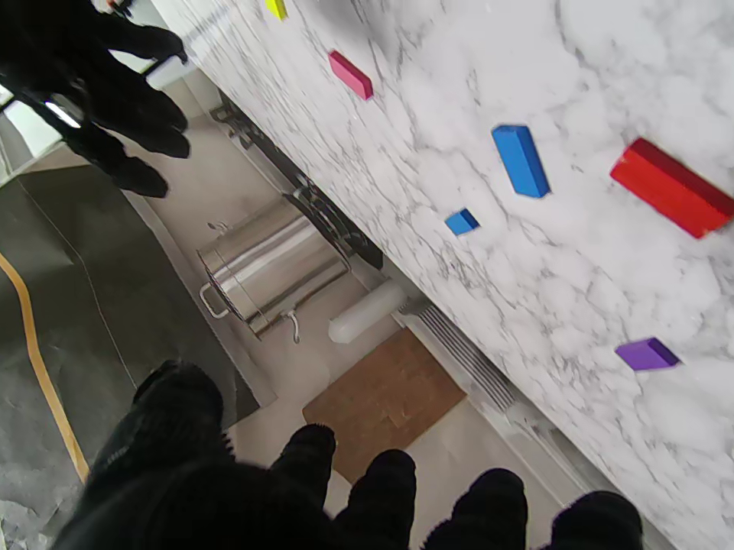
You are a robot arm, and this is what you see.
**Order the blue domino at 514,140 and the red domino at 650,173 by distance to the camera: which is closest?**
the red domino

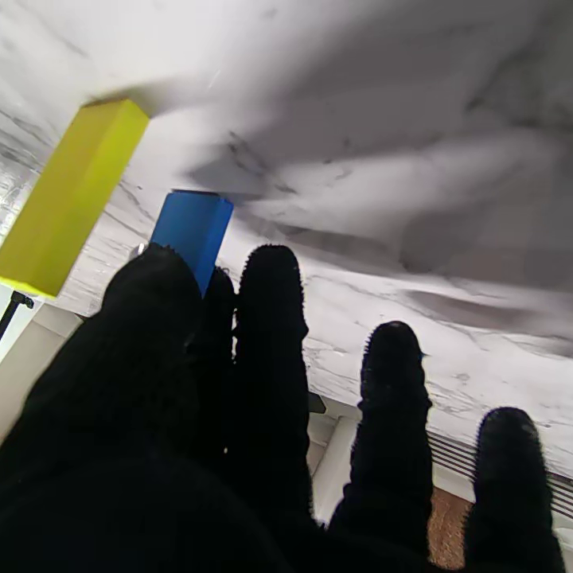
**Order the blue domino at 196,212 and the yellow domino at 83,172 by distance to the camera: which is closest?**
the yellow domino

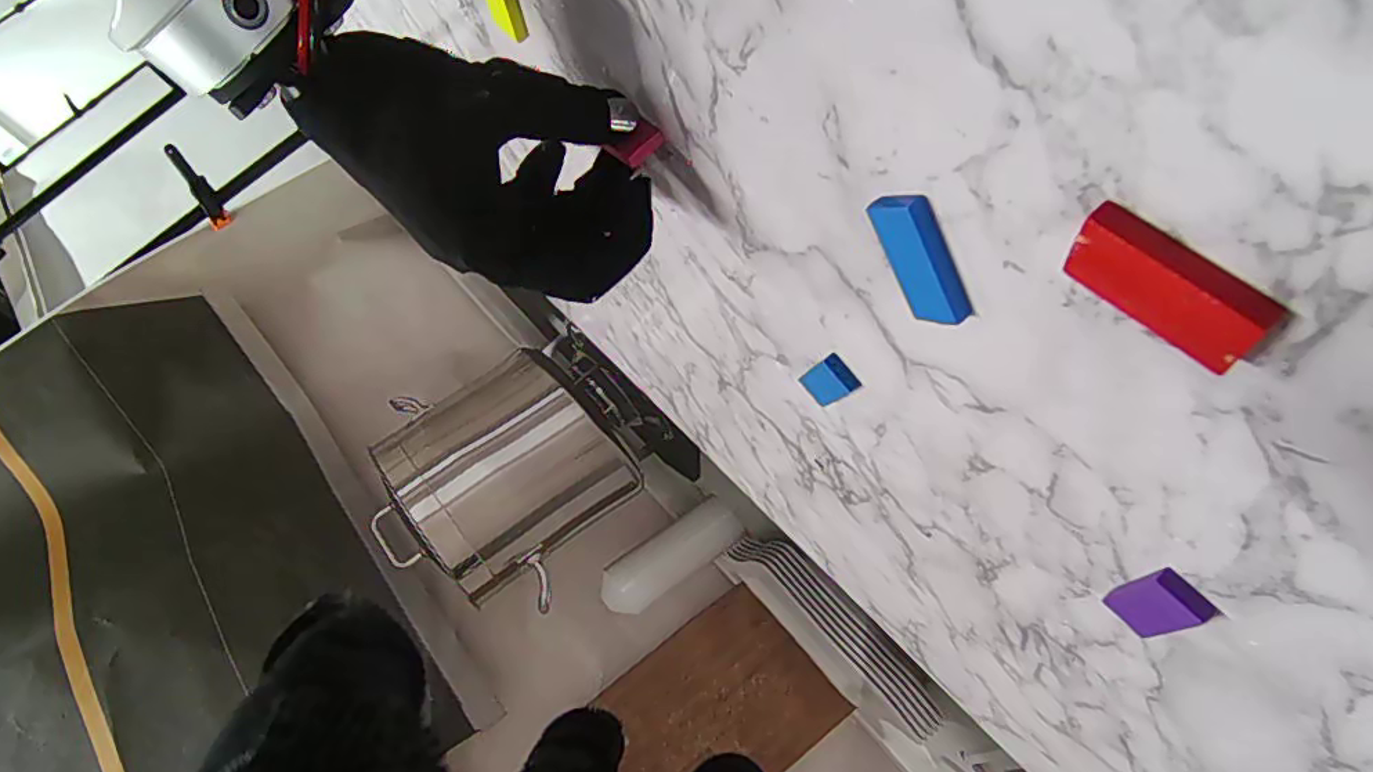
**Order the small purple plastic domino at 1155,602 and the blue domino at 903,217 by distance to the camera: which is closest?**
the blue domino

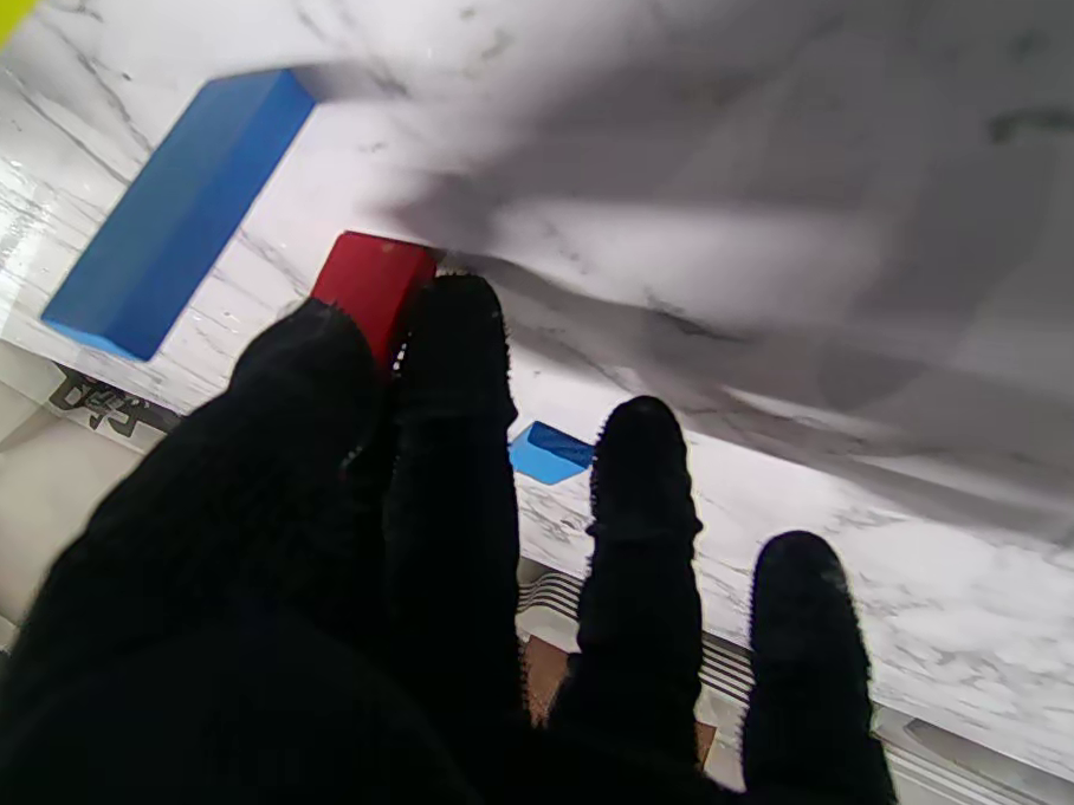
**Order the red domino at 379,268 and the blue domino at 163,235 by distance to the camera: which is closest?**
the blue domino

